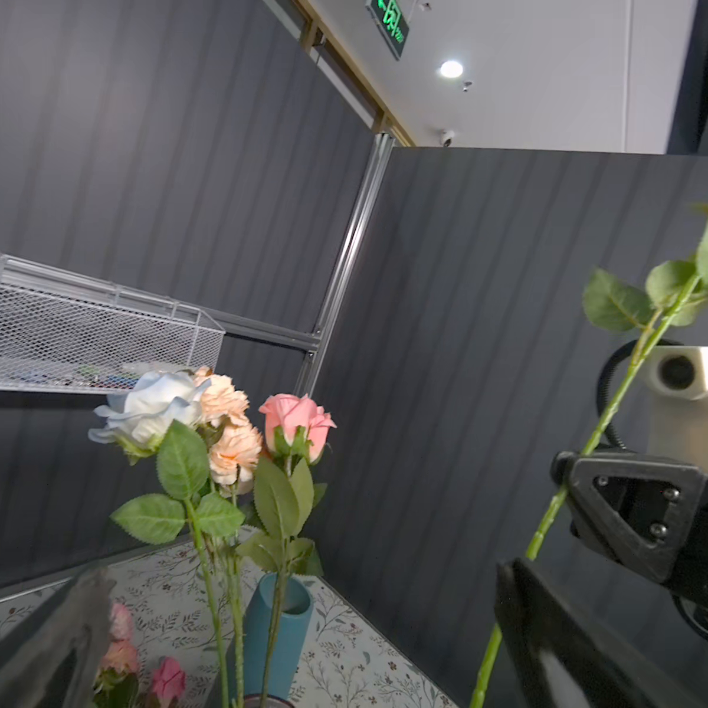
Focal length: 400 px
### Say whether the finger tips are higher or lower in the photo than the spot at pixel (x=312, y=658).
higher

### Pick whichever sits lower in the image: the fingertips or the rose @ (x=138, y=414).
the fingertips

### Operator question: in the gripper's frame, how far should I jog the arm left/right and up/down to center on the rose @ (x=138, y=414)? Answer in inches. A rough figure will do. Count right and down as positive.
(-5, 3)

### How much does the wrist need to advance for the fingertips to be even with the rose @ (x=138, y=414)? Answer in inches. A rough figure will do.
7

